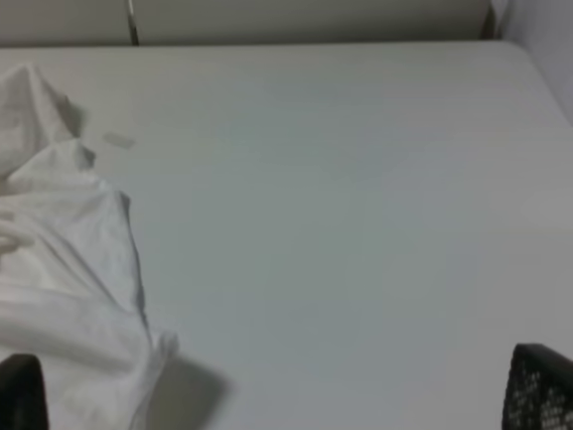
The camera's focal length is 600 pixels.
### How much do the fingers need to go left or right to get in line with the white cloth seen at (x=38, y=268)?
A. 15.8 cm to the left
B. 15.8 cm to the right
A.

### how much further does the gripper need to advance to be level with the white cloth seen at (x=38, y=268)
A. 29.3 cm
B. 43.6 cm
C. 96.4 cm
D. 64.8 cm
A.

